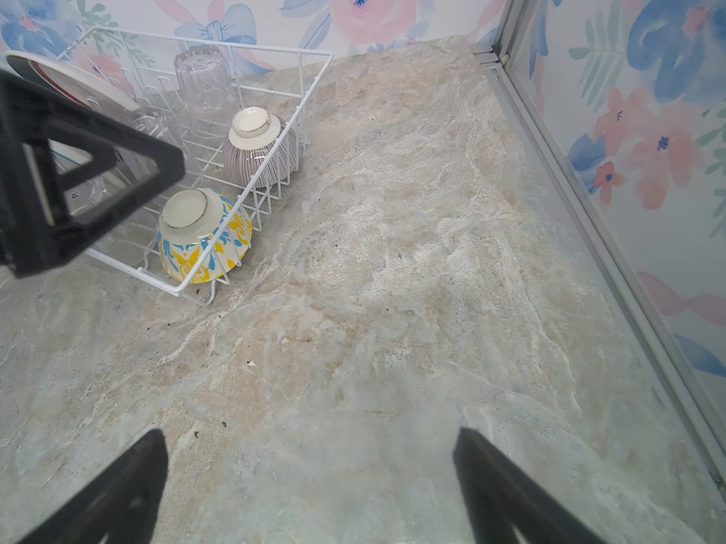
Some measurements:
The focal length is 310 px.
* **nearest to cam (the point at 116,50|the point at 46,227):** the point at 46,227
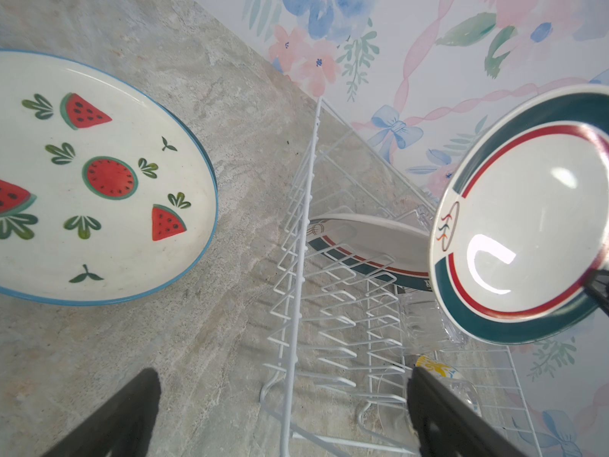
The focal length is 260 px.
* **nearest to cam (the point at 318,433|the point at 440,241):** the point at 440,241
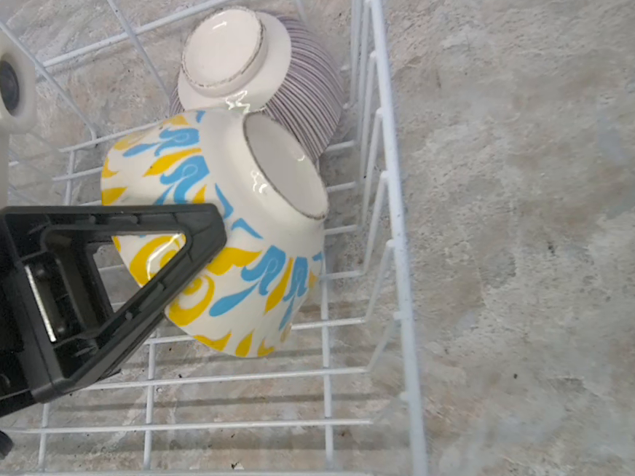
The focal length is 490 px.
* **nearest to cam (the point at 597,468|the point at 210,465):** the point at 597,468
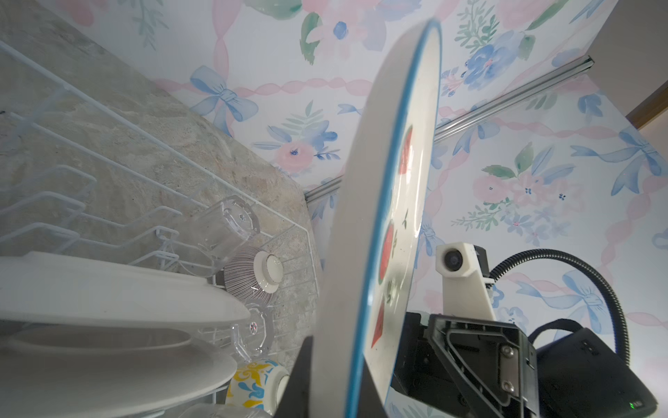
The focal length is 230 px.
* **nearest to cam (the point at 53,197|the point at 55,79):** the point at 53,197
